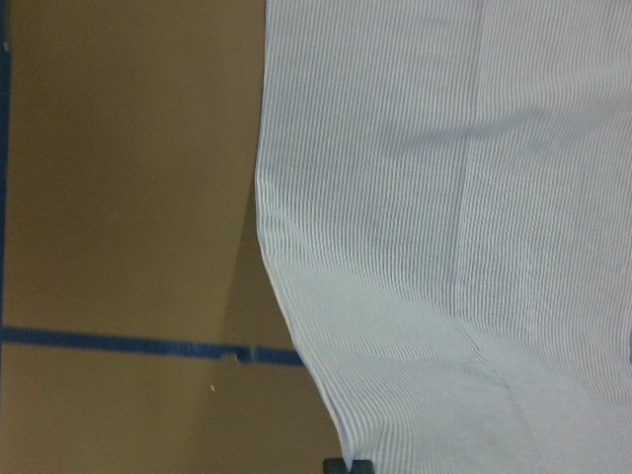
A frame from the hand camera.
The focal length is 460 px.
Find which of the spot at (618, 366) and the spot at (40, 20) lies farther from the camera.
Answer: the spot at (618, 366)
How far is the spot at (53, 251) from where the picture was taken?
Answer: roughly 27.4 centimeters
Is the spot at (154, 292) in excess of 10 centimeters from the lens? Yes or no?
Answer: yes
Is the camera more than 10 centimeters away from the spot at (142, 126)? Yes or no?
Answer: yes
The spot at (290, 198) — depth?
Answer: roughly 28.2 centimeters
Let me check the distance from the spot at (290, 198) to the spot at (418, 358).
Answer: roughly 12.1 centimeters
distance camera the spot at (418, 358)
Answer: roughly 26.4 centimeters
